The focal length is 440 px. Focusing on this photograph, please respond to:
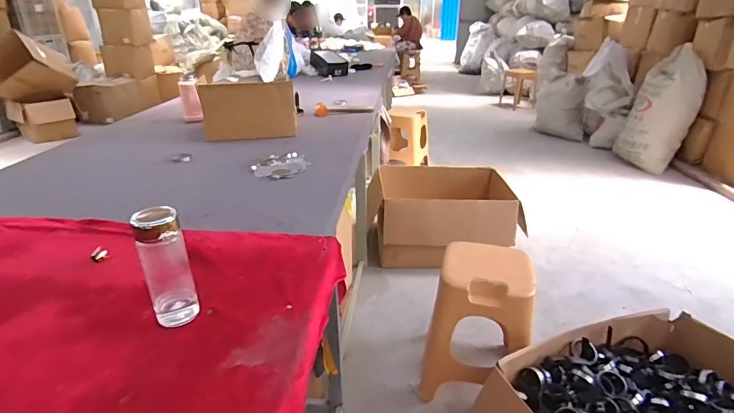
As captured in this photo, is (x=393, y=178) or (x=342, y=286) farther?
(x=393, y=178)

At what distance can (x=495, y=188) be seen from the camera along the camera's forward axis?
242.7 cm

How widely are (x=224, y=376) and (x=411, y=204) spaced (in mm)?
1558

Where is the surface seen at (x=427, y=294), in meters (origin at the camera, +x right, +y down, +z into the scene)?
(0.299, 0.436, 2.147)

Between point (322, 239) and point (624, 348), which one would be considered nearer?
point (322, 239)

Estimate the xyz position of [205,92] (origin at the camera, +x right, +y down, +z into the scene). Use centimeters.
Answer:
(-64.1, -45.2, 172.3)

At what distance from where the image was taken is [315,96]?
288.7cm

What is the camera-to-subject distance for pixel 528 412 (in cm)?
101.2

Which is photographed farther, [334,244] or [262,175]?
[262,175]

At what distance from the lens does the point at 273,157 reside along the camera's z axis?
1571 millimetres

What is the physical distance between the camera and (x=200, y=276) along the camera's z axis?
864 mm

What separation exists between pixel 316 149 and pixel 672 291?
1896mm

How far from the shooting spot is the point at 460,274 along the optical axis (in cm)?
136.6

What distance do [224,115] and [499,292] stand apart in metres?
1.254

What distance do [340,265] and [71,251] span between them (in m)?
0.593

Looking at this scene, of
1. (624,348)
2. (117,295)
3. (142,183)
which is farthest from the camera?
(142,183)

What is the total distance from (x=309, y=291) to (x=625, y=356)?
1045 mm

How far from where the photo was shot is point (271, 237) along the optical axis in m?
0.999

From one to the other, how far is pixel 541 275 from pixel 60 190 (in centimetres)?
214.9

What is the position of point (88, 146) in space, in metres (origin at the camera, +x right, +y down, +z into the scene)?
(-1.064, -0.229, 1.664)

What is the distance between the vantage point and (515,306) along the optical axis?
133.1 centimetres

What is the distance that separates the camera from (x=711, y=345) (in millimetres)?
1299

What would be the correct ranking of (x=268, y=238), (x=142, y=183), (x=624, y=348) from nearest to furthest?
(x=268, y=238), (x=624, y=348), (x=142, y=183)
